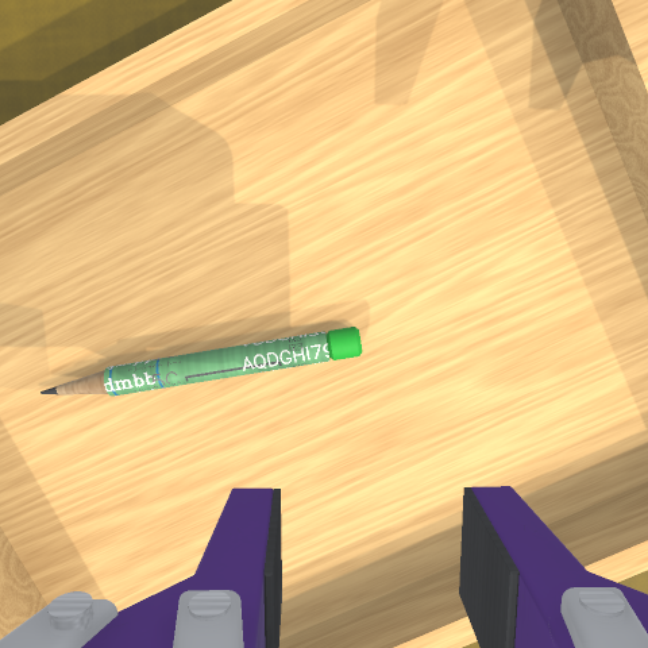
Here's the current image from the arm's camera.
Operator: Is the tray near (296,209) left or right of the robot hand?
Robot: Left
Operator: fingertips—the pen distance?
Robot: 7.9 cm
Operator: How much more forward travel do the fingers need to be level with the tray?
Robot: 7.9 cm
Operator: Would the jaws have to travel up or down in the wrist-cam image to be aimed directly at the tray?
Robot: Up
